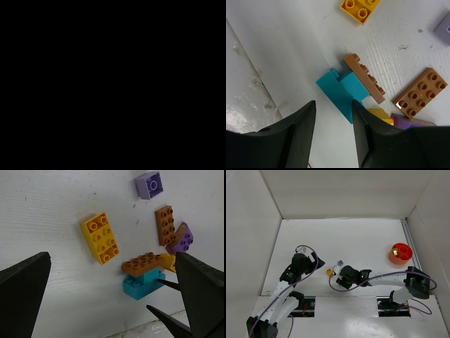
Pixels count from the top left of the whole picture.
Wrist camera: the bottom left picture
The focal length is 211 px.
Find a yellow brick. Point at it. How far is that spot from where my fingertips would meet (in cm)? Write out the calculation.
Where the fingertips would meet: at (111, 256), depth ≈ 14.9 cm
Yellow brick: at (101, 237), depth ≈ 26.1 cm
Forward = object depth - fingertip depth = 26.1 - 14.9 = 11.2 cm
Right of the fingertips ≈ -1.6 cm
Down from the fingertips ≈ -1.1 cm
Straight-line distance = sqrt(forward^2 + right^2 + down^2) = sqrt(11.2^2 + (-1.6)^2 + (-1.1)^2) = 11.4 cm
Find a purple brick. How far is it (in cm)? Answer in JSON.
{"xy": [149, 185], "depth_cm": 29.9}
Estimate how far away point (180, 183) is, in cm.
37.2
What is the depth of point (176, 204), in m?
0.376
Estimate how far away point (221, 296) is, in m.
0.083
